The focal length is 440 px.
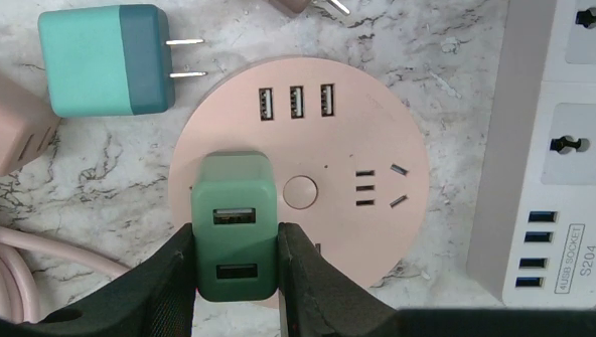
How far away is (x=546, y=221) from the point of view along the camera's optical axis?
0.648 ft

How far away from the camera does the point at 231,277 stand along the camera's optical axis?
0.433 feet

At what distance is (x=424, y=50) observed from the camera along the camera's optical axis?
202 millimetres

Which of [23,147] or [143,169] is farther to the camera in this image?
[143,169]

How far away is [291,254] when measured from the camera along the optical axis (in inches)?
4.40

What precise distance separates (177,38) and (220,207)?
9.4cm

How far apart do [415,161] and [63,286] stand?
0.17 metres

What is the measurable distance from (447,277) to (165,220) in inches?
5.77

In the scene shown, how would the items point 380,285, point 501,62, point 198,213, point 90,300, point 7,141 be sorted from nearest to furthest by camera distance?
1. point 90,300
2. point 198,213
3. point 7,141
4. point 501,62
5. point 380,285

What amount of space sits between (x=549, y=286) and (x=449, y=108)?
9.2 centimetres

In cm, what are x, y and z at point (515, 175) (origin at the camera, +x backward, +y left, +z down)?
(-19.5, -9.3, 0.3)

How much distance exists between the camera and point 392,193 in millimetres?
185

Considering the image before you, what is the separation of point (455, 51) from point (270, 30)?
84 millimetres

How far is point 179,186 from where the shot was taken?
17.1cm

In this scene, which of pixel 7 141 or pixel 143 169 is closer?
pixel 7 141

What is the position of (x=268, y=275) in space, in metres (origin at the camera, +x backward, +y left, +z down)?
(-0.133, 0.009, 0.033)

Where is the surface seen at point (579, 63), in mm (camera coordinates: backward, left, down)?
(-181, -110, -41)

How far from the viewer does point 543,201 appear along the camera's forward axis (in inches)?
7.63

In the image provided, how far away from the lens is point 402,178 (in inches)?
7.24

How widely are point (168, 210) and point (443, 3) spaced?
0.16m

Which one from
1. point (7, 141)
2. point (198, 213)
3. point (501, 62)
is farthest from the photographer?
point (501, 62)

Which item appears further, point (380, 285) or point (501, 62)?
point (380, 285)

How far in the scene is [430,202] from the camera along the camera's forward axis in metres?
0.22
